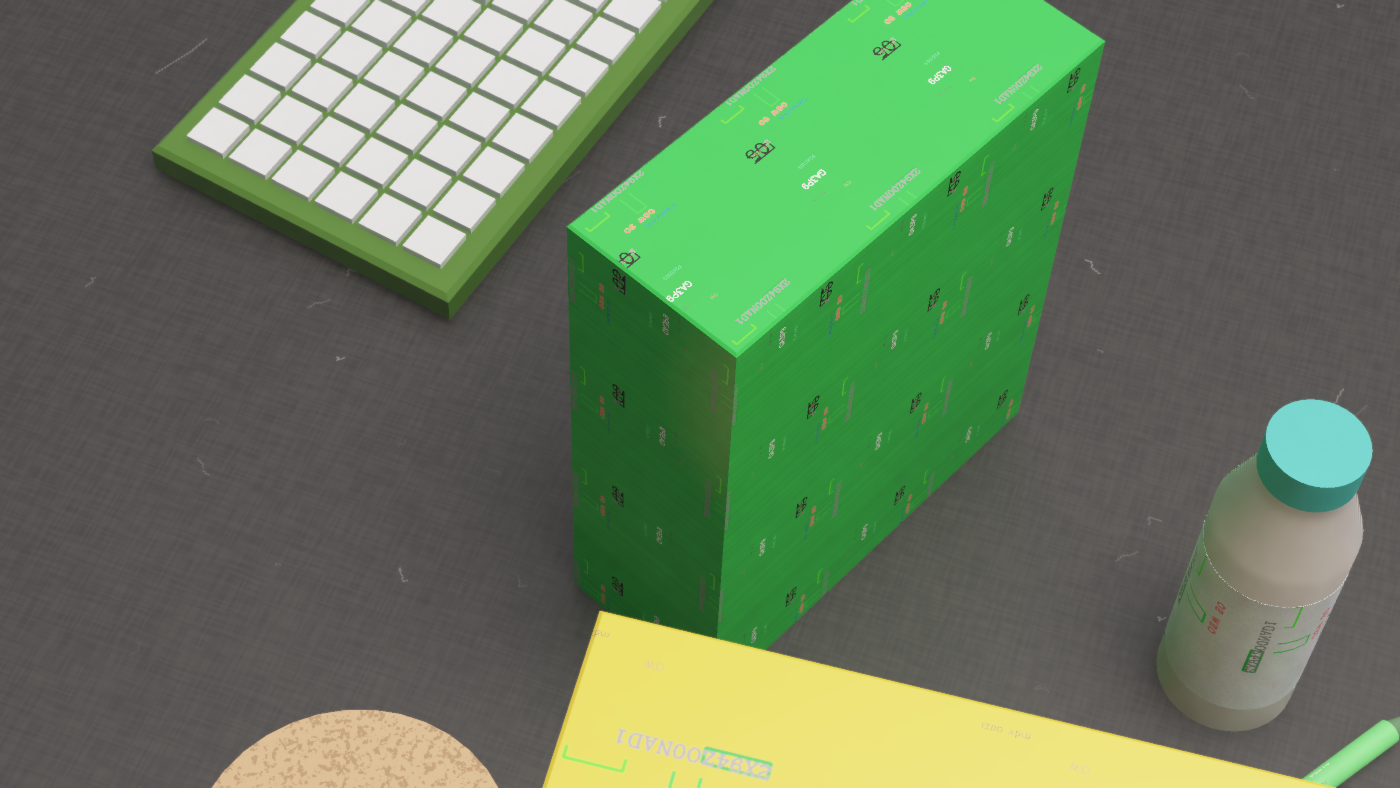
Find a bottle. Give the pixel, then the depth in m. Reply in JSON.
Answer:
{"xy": [1267, 569], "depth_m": 0.735}

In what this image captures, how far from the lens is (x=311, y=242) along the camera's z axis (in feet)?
2.975

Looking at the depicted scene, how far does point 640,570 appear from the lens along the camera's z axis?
78.9 cm

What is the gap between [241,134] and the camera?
3.021ft

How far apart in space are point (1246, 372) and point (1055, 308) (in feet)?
0.232

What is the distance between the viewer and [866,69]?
0.715 metres

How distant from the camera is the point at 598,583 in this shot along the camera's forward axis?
32.29 inches

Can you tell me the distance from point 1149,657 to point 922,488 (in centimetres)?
9.3

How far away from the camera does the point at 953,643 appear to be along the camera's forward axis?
2.714 ft

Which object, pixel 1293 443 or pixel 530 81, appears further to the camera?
pixel 530 81

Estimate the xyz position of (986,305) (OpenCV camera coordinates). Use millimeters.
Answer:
(89, -27, 785)

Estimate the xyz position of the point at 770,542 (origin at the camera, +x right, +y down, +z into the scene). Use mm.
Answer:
(21, 45, 763)

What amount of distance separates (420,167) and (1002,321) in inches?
9.14

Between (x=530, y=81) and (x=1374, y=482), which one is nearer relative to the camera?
(x=1374, y=482)

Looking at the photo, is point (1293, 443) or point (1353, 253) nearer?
point (1293, 443)

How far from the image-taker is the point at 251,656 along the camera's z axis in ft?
2.680

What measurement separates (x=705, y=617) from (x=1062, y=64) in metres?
0.199

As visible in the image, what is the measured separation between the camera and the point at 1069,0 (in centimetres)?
99.4
